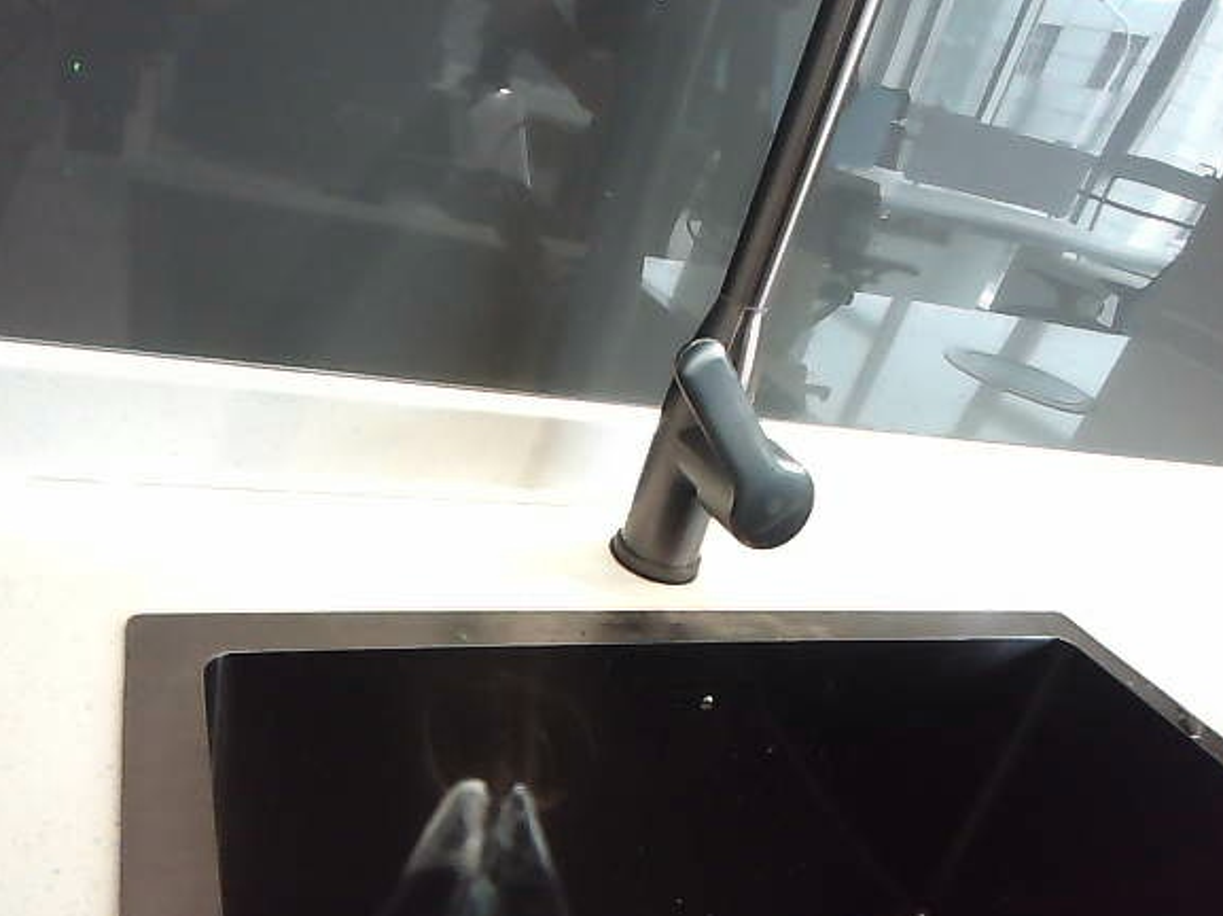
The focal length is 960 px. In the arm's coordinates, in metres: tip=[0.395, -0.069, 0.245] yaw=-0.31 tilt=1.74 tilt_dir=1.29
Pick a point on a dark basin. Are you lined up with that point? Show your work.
Dark basin: at (738, 800)
Going straight down, the gripper lands: below the image
Offset right in the image ≈ 0.141 m
Offset up in the image ≈ 0.324 m
Image right, in the arm's axes = (cos(yaw), sin(yaw)) = (cos(-0.31), sin(-0.31)) = (0.952, -0.305)
Image up, in the arm's axes = (-sin(yaw), cos(yaw)) = (0.305, 0.952)
Move = offset right × image right + offset up × image up = 0.141 × (0.952, -0.305) + 0.324 × (0.305, 0.952) = (0.233, 0.265) m
Goal = tip + move = (0.395, -0.069) + (0.233, 0.265) = (0.628, 0.196) m
Distance to move = √(0.233² + 0.265²) = 0.353 m
Lined up (within 0.02 m)? 0.353 ≥ 0.02, so no
